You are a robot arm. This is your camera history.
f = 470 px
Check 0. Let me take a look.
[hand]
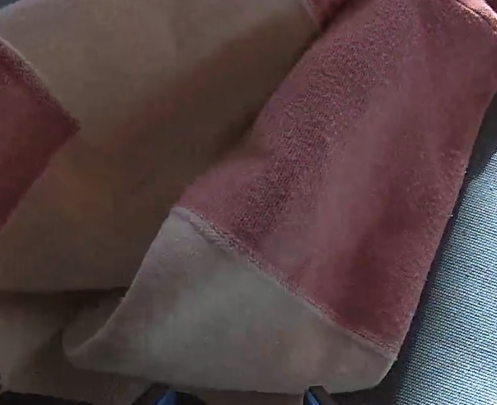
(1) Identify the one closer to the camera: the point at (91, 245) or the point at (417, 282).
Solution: The point at (91, 245).
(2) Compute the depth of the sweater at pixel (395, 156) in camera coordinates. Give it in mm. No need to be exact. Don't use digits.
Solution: Two hundred five millimetres.
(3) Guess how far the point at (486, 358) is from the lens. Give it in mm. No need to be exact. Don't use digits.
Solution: One hundred ninety-six millimetres.
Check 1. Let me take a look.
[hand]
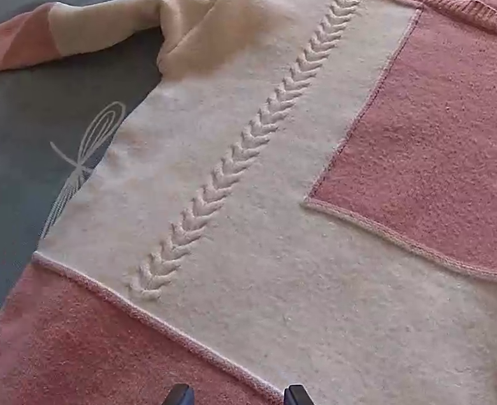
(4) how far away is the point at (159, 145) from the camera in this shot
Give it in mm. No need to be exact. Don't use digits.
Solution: Three hundred sixteen millimetres.
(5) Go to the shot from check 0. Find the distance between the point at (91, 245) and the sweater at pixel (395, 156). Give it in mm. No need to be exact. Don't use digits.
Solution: One hundred thirty-three millimetres.
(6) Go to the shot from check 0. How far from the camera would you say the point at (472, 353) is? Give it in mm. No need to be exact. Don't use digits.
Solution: One hundred ninety-nine millimetres.
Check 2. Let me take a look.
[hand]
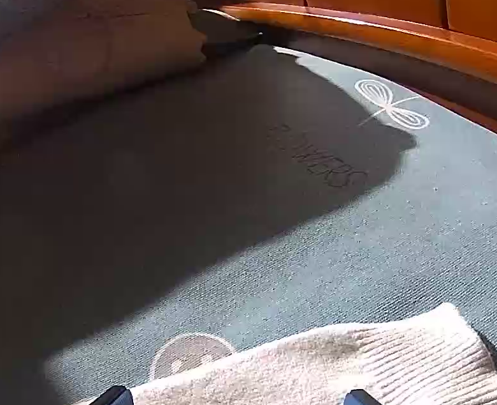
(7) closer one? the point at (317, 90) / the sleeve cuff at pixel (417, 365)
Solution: The sleeve cuff at pixel (417, 365).
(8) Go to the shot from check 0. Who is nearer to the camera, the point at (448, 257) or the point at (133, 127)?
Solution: The point at (133, 127).
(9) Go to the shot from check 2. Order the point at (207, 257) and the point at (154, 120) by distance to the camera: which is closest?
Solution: The point at (207, 257).
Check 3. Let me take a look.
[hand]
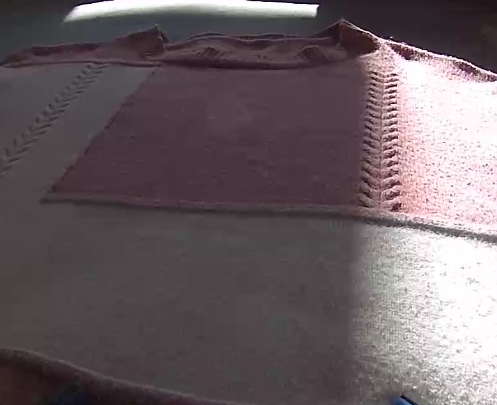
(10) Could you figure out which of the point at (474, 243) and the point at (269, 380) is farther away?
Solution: The point at (474, 243).
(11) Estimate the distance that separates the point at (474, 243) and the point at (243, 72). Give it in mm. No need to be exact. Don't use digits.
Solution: Two hundred thirty-five millimetres.
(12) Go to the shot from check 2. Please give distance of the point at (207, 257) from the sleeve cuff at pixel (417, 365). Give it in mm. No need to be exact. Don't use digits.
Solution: One hundred fifty-five millimetres.
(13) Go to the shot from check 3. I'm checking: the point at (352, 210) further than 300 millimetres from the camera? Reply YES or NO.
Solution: NO.
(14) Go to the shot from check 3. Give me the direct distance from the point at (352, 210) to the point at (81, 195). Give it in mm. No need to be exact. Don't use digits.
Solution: One hundred thirty-seven millimetres.
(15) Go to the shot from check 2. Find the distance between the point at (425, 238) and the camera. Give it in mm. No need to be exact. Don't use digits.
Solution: Two hundred fifty-seven millimetres.
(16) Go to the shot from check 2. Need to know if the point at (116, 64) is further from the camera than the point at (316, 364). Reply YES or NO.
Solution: YES.
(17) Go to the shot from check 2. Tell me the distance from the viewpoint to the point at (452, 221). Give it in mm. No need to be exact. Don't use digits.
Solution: Two hundred sixty-two millimetres.
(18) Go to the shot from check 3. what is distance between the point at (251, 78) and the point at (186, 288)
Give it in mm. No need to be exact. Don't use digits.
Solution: Two hundred twenty millimetres.
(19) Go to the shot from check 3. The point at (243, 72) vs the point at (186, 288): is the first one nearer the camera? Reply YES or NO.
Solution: NO.
